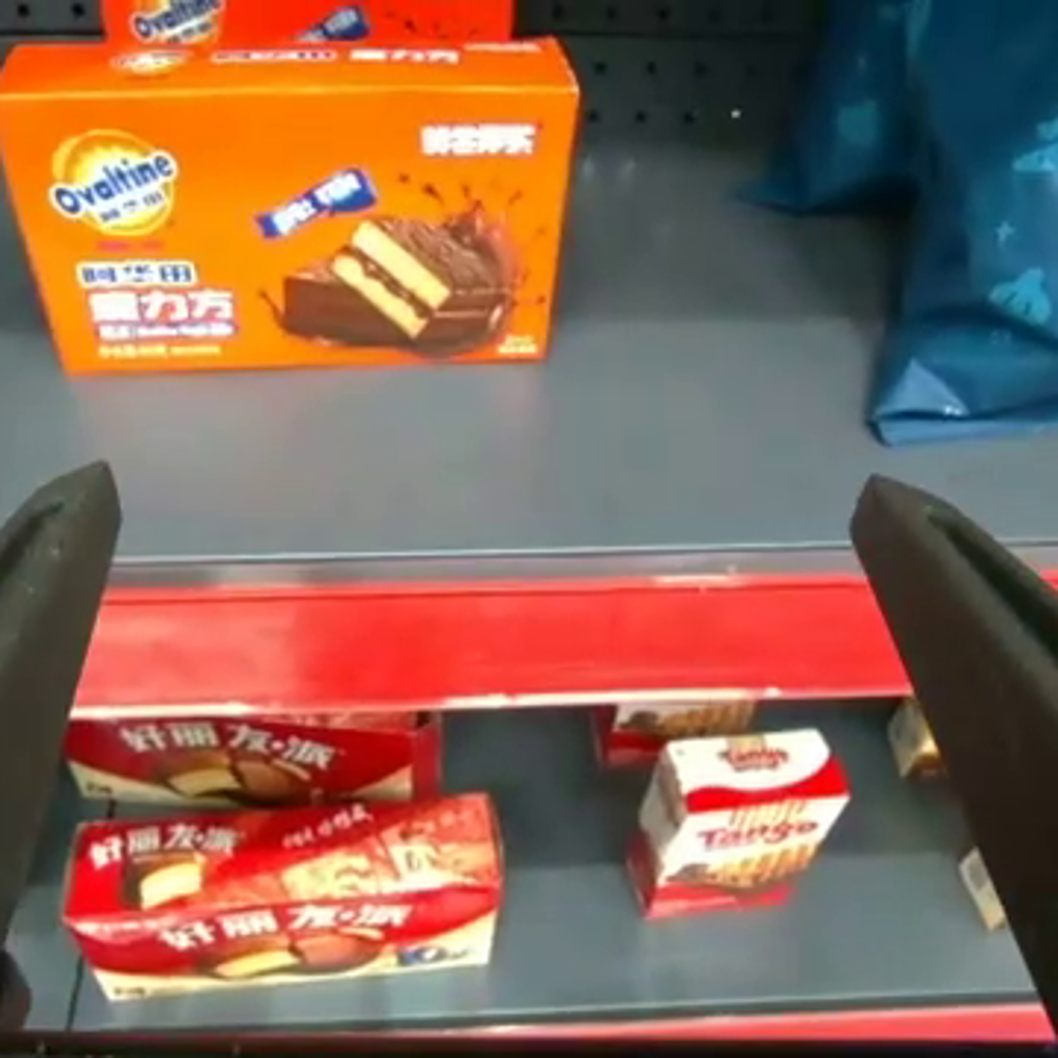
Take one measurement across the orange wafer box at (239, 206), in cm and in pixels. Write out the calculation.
True size: about 17.7 cm
Opposite edges: (16, 208), (563, 205)
Size in the image = sqrt((563 - 16)^2 + (208 - 205)^2) = 547 px
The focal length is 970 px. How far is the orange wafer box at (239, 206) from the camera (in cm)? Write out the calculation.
Depth = focal length * true size / size in the image = 970 * 17.7 / 547 = 31.4 cm
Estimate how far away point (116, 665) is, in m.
0.287
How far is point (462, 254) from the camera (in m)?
0.336
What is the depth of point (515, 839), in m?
0.657
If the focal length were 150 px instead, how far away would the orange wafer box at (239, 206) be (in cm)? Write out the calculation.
Depth = focal length * true size / size in the image = 150 * 17.7 / 547 = 4.9 cm
